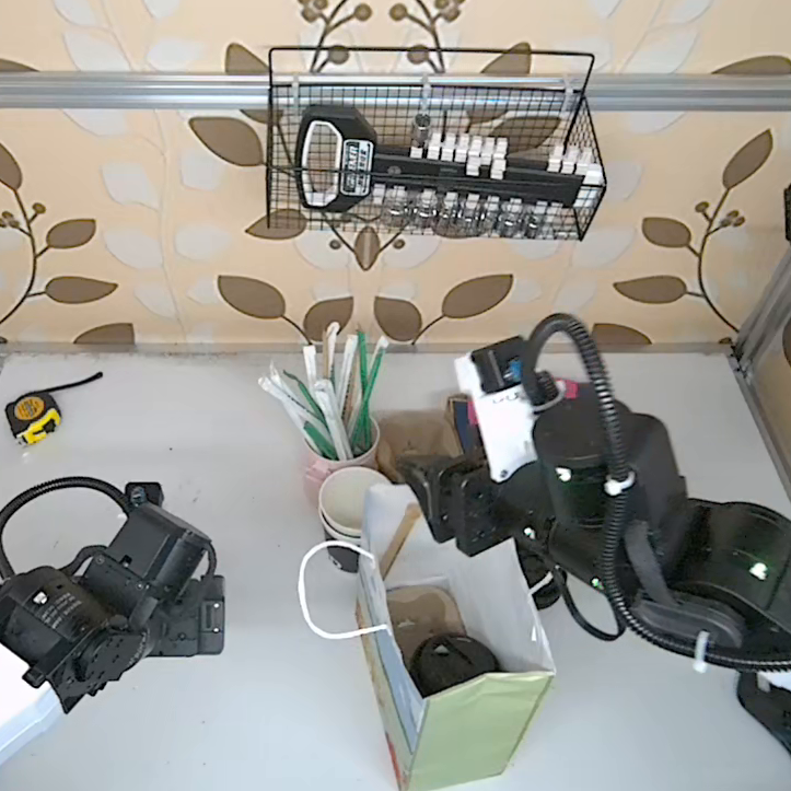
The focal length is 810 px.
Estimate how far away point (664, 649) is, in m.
0.442
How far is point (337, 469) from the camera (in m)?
0.945
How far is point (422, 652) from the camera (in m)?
0.787
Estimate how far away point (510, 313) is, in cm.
121.0
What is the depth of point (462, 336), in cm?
124.9
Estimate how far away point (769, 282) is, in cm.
116.5
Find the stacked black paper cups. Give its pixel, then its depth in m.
(340, 512), 0.898 m
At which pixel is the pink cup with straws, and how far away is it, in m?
(326, 403), 0.884 m
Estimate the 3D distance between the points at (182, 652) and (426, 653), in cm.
24.5
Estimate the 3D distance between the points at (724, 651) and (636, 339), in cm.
90.9
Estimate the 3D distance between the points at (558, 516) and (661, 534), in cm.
5.6
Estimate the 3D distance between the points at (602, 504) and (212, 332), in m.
0.872
